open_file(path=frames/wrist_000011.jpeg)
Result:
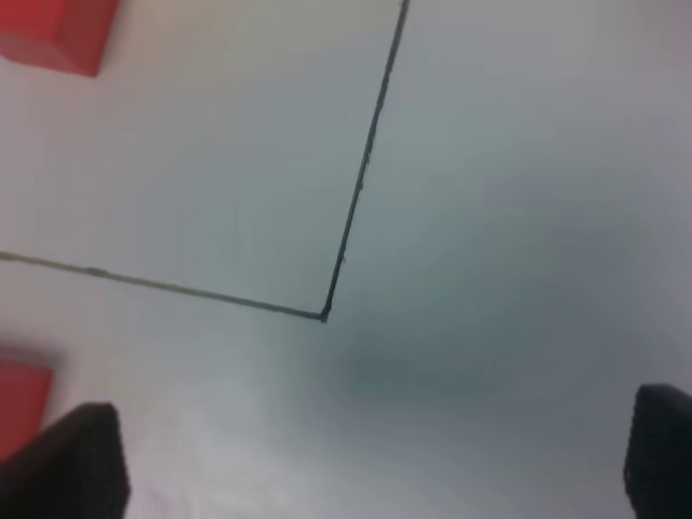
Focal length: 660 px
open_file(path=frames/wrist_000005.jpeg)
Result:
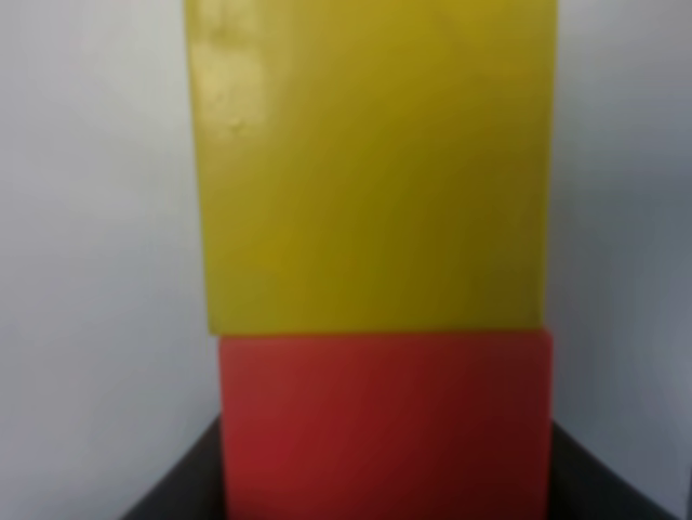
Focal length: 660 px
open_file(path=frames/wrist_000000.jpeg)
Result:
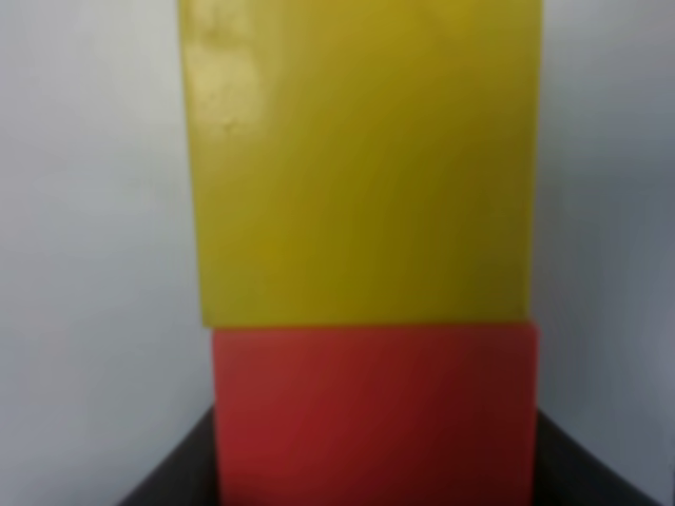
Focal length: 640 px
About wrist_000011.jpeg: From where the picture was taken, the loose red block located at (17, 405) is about 25.2 centimeters away.
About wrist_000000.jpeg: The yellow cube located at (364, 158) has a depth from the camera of 7.4 centimeters.
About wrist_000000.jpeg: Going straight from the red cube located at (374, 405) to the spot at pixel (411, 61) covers 4.1 centimeters.
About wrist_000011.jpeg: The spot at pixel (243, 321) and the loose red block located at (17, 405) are 9.0 centimeters apart.
